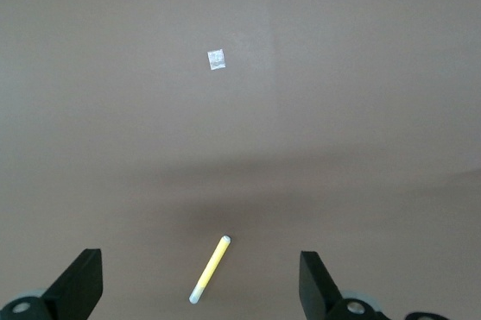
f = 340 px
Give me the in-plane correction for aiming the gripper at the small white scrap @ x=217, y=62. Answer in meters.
right: 0.000 m, up: 0.140 m
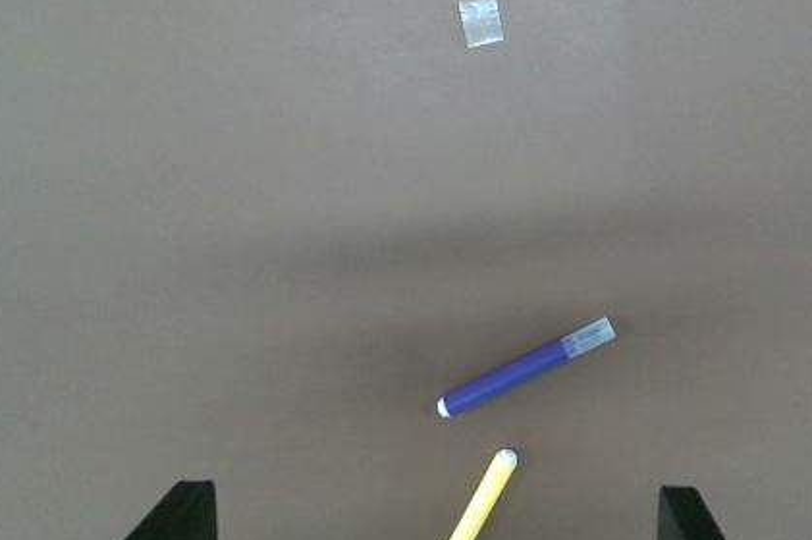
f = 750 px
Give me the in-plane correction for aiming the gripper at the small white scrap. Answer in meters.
right: 0.008 m, up: 0.163 m
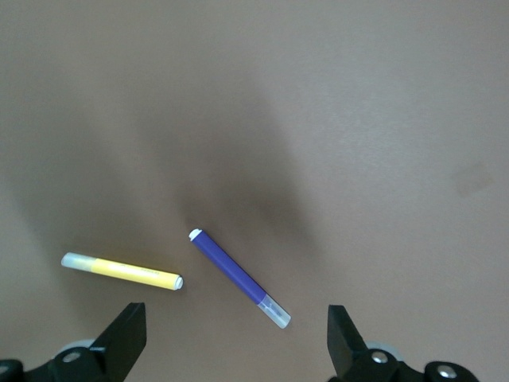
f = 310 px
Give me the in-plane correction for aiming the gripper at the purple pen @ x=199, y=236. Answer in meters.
left: 0.047 m, up: 0.007 m
